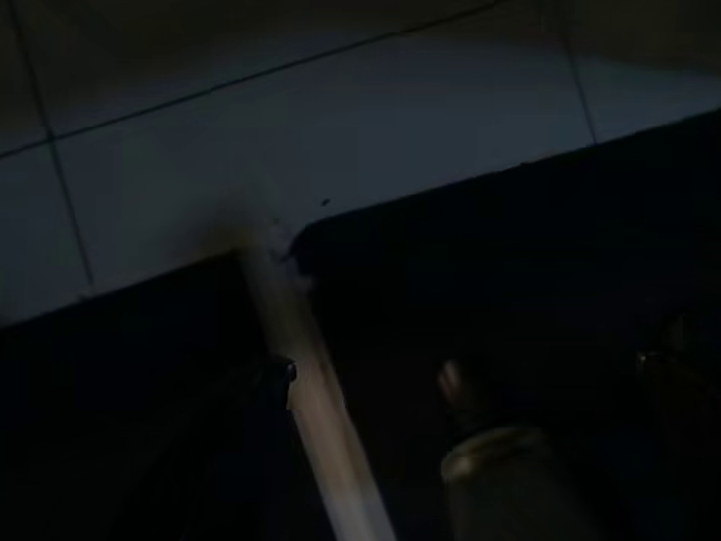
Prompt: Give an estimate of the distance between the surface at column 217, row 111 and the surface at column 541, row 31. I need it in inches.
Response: Around 14.7 inches.

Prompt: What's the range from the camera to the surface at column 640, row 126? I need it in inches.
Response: Around 25.4 inches.

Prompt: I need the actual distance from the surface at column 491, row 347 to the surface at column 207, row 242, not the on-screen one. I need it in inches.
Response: Around 13.3 inches.

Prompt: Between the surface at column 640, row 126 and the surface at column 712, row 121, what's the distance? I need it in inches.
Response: Around 3.1 inches.

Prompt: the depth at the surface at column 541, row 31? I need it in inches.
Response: Around 26.1 inches.

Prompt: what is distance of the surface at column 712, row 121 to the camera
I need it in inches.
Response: Around 25.1 inches.

